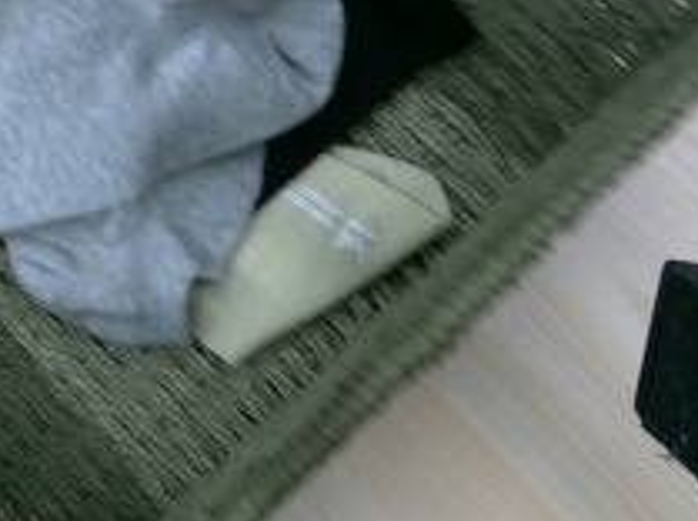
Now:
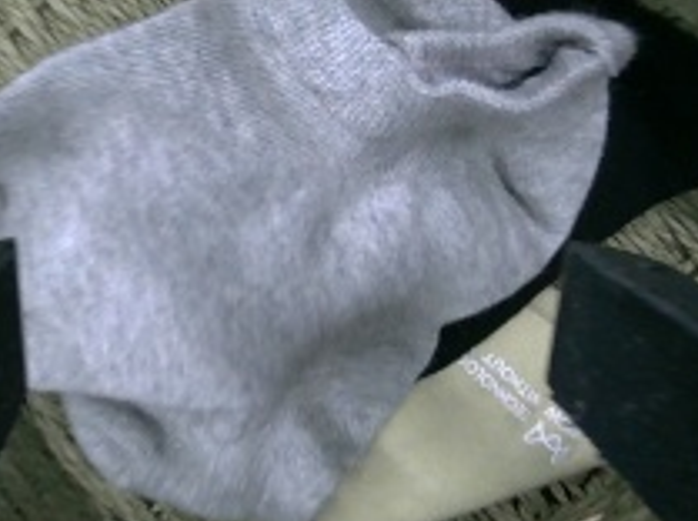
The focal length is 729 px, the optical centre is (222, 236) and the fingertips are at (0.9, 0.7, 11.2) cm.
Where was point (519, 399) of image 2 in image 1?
[328, 215]
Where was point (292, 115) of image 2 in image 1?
out of view
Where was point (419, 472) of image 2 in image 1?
[269, 285]
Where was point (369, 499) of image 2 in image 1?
[237, 314]
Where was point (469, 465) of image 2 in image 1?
[302, 273]
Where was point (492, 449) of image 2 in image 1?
[315, 256]
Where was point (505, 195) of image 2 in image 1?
[279, 57]
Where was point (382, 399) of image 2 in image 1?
[230, 225]
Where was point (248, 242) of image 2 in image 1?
[103, 77]
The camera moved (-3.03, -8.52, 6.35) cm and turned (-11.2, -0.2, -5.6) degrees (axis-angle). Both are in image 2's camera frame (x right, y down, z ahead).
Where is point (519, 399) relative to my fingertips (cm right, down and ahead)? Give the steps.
Same point in image 1: (328, 215)
Lens distortion: small
Corrected for the turn = (328, 215) rotated by (11.2, 0.2, 5.6) degrees = (342, 81)
Disparity in y = 81 - 399 = -318 px
Pixels from centre = 81 - 236 = -155 px
Depth = (focal length × move down - pixels from centre × move ahead) / disparity = (729 × (-8.52) - (-155) × 6.35) / (-318) = (-6211.08 - (-984.25)) / (-318) = -5226.83 / (-318) = 16.4 cm
Right of the camera = (x - centre x) × depth / focal length = (519 - 222) × 16.4 / 729 = 6.7 cm
Down from the camera = (y - centre y) × depth / focal length = (399 - 236) × 16.4 / 729 = 3.7 cm
From the fingertips = (right, down, depth) - fingertips = (6.7, 3.7, 16.4) - (0.9, 0.7, 11.2) = (5.8, 3.0, 5.2) cm
Between the fingers? no
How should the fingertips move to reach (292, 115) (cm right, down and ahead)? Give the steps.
Same point in image 1: out of view, so can't triangulate
Estimated depth ≈ 14.1 cm
Right of the camera = (x - centre x) × depth / focal length = (292 - 222) × 14.1 / 729 = 1.4 cm
Down from the camera = (y - centre y) × depth / focal length = (115 - 236) × 14.1 / 729 = -2.3 cm
From the fingertips = (right, down, depth) - fingertips = (1.4, -2.3, 14.1) - (0.9, 0.7, 11.2) = (0.5, -3.0, 2.9) cm
Between the fingers? no
